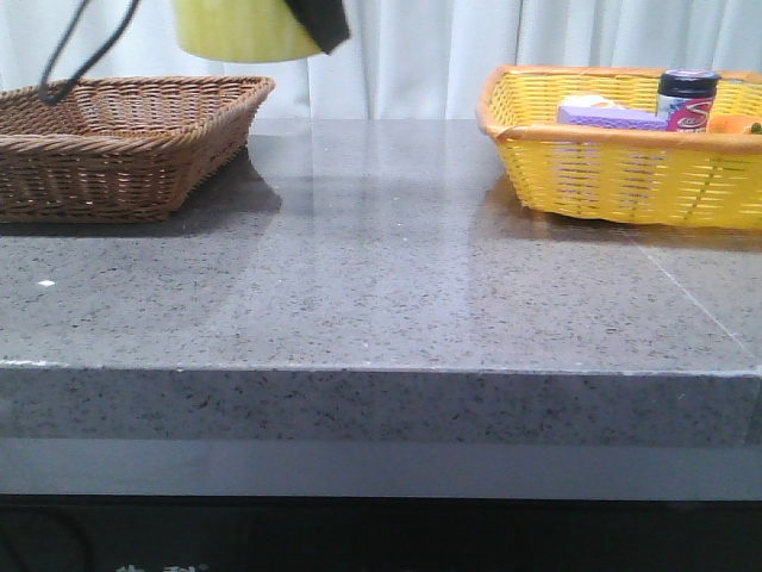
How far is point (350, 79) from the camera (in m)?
0.811
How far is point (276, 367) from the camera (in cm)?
25.1
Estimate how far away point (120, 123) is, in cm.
66.8
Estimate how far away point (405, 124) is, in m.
0.839
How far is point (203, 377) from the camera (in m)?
0.252
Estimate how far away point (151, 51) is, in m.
0.817
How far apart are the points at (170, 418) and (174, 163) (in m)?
0.188
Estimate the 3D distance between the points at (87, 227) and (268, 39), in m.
0.182
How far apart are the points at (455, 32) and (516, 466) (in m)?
0.666
